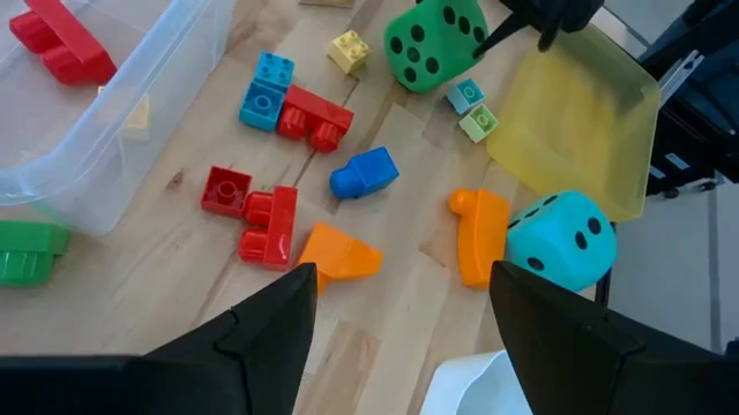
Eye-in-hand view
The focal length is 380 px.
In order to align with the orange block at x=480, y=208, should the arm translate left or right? right
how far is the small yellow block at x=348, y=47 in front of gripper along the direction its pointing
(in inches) 12.9
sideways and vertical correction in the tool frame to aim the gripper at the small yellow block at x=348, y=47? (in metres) left 0.037 and up 0.083
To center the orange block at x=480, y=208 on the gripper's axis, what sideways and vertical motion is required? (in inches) right 3.8 and down 2.7
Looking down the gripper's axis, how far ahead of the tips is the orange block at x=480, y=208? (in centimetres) 25.6
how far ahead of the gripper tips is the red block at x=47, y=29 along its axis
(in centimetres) 20.3
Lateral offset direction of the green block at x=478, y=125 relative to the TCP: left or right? right
